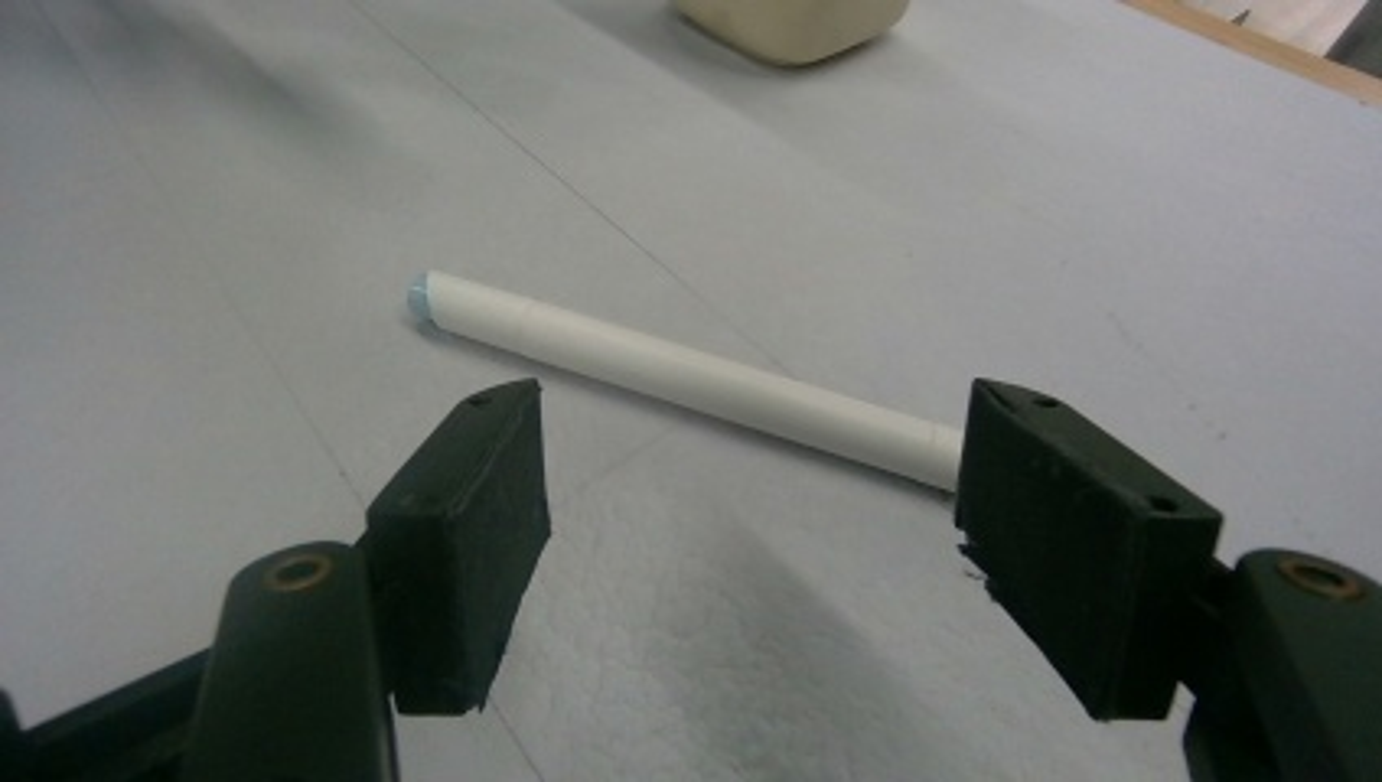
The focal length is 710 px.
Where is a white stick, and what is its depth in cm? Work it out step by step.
Pixel: (907, 448)
Opposite edges: (677, 401), (693, 351)
Size in pixels = sqrt((693 - 677)^2 + (401 - 351)^2) = 52 px
Actual size: about 1.1 cm
Depth = focal length * actual size / size in pixels = 710 * 1.1 / 52 = 15.0 cm
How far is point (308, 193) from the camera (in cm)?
19.6
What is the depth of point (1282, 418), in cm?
17.5
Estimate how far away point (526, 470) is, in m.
0.09
